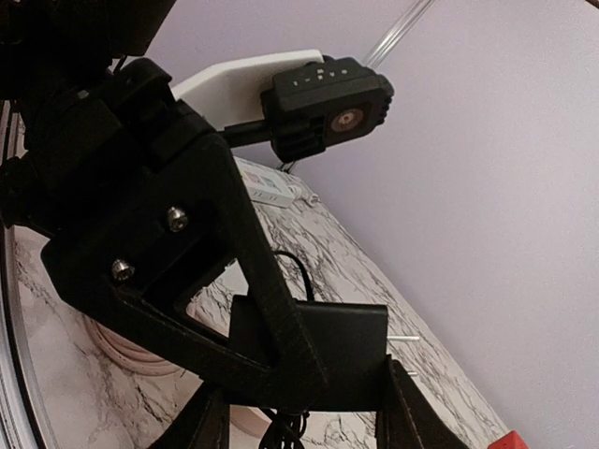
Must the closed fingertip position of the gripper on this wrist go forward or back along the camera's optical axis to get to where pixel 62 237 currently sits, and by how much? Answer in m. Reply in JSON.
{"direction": "back", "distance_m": 0.019}

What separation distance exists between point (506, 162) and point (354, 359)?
28.57 inches

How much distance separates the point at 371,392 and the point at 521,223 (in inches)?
27.42

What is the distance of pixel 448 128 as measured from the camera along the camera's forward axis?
69.7cm

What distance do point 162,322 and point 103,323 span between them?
0.056 ft

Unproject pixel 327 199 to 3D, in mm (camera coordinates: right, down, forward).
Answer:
(96, -61, 868)

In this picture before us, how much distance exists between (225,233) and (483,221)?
28.04 inches

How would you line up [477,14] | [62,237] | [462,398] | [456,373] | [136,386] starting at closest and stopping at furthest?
[62,237] → [136,386] → [462,398] → [456,373] → [477,14]

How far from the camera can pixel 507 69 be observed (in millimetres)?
610

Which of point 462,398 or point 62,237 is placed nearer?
point 62,237

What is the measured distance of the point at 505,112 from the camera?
24.27 inches

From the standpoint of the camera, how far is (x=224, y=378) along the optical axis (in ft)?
0.26

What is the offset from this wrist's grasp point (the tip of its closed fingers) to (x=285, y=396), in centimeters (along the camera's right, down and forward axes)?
(-0.3, -0.5, -1.5)

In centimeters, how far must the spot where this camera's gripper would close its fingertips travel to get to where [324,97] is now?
10.0

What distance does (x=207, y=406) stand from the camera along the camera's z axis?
0.07m

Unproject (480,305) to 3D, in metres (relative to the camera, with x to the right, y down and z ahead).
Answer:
(0.423, 0.186, 0.621)

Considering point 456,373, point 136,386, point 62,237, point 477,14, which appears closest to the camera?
point 62,237

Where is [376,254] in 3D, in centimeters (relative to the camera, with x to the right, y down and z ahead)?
(21.0, 8.1, 77.5)

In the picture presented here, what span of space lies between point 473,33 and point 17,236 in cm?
98.6

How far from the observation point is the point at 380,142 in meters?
0.80

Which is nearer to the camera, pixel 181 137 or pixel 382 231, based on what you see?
pixel 181 137

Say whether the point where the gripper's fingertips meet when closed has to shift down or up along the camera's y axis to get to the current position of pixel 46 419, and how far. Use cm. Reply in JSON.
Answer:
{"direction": "down", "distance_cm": 6.6}

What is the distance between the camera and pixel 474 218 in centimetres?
65.0

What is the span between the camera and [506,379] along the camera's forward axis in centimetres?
55.7

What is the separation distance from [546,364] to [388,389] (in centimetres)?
73.7

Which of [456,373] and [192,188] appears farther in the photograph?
[456,373]

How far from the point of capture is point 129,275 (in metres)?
0.08
